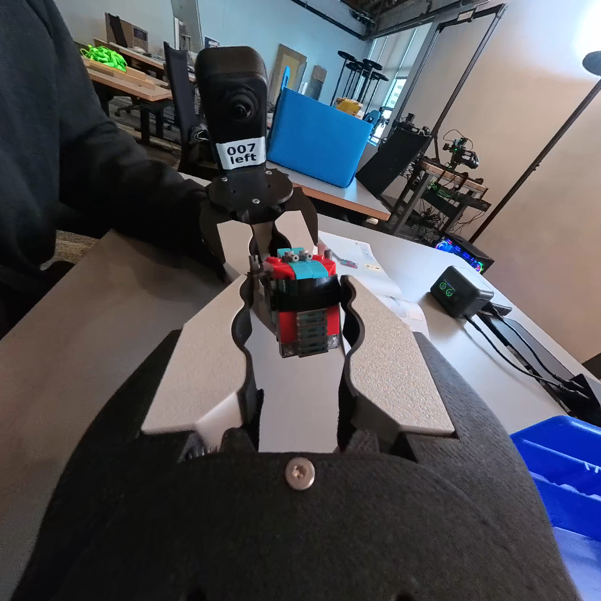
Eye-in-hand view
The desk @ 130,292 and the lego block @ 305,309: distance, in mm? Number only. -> 200
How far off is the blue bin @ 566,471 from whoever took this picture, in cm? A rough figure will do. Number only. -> 16
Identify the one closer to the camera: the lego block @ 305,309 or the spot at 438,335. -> lego block @ 305,309
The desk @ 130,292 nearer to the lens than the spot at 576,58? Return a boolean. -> True
